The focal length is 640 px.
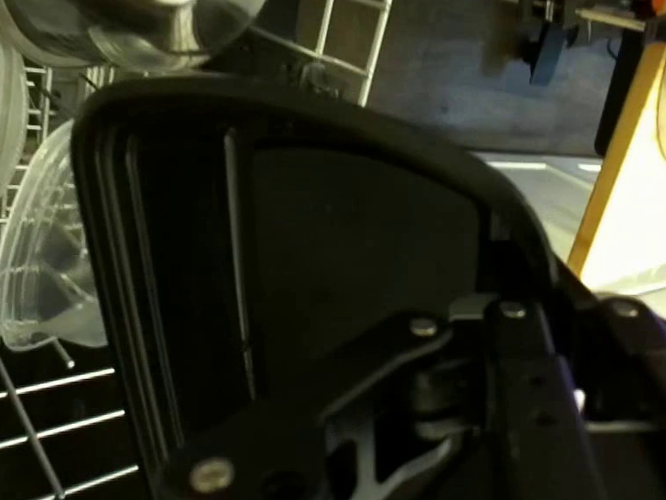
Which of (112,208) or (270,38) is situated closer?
(112,208)

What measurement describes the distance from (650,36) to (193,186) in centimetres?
36.1

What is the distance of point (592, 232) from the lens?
1.659 feet

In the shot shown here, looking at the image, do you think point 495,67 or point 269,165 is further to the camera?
point 495,67

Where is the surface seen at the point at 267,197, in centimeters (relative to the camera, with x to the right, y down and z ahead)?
(-1.8, -1.5, 18.1)

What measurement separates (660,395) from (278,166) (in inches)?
4.50

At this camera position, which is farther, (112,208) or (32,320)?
(32,320)

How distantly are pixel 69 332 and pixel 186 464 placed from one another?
37.3cm

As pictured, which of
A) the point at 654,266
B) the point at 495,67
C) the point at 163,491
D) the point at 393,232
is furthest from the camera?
the point at 495,67

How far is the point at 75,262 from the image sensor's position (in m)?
0.411

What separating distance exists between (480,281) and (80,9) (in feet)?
0.929

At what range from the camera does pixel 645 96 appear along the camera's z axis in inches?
17.86

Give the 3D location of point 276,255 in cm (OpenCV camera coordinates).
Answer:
(-1.6, 0.1, 18.9)

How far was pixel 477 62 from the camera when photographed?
1.316 meters

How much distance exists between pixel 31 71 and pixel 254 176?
0.900 ft

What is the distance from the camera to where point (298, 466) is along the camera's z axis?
0.296ft

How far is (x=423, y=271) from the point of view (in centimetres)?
17.2

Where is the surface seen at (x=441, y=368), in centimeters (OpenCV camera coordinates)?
(2.0, 2.2, 11.8)

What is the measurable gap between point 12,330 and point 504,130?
4.041 feet

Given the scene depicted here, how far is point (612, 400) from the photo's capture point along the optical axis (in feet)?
0.350

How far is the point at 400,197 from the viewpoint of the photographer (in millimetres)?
165

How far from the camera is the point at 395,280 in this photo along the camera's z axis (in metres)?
0.178

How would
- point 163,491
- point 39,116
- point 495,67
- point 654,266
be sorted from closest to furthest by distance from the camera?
point 163,491 < point 39,116 < point 654,266 < point 495,67
